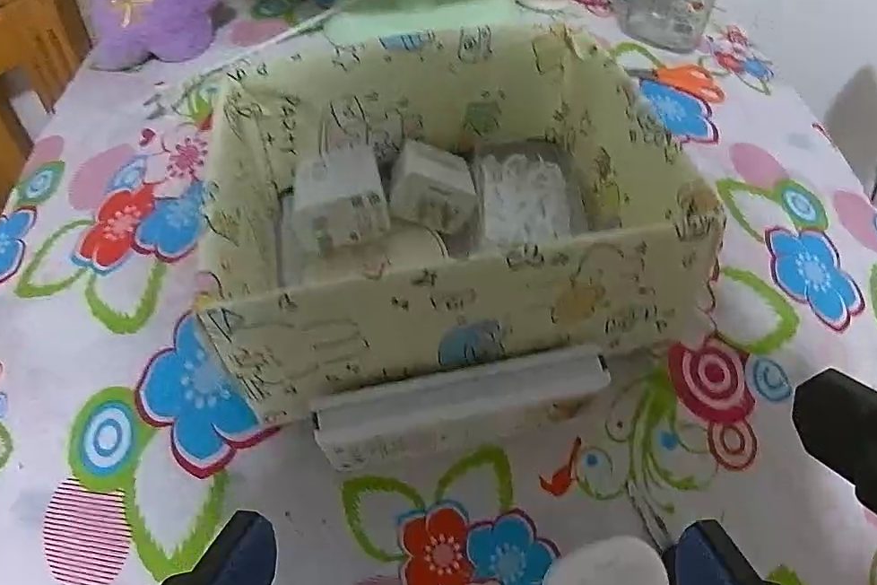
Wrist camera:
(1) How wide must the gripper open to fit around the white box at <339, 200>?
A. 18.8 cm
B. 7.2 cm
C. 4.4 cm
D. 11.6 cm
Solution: C.
